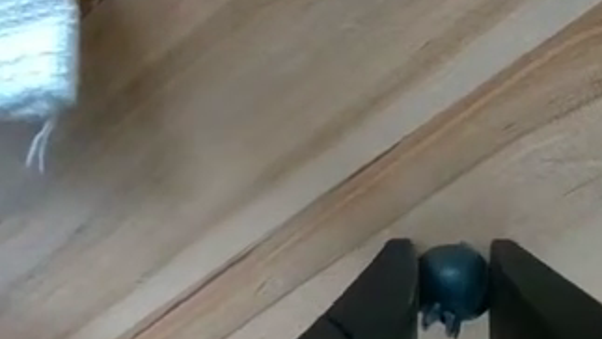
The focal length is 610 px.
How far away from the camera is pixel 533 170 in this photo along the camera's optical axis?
9.8 cm

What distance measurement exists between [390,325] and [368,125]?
0.036 meters

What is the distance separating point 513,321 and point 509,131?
1.24 inches

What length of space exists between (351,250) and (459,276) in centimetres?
2.0

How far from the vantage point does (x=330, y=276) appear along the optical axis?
11.1 cm

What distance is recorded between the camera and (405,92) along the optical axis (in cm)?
9.4

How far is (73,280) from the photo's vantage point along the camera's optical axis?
0.368 feet

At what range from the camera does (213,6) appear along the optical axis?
89mm

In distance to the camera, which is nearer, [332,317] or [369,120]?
[332,317]

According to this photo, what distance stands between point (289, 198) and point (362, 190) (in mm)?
12

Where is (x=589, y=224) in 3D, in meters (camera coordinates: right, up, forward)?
(0.052, -0.010, 0.103)

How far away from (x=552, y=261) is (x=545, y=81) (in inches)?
1.42

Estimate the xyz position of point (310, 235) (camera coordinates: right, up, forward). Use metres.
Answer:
(0.002, -0.011, 0.106)

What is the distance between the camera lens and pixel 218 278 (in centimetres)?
11.2

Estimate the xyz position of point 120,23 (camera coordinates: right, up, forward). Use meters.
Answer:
(-0.025, 0.021, 0.091)

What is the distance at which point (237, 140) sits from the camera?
0.099 metres

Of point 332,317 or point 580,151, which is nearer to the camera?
point 332,317

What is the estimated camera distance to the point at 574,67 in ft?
0.294

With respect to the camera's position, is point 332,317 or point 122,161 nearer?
point 332,317

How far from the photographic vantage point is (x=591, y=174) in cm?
9.8
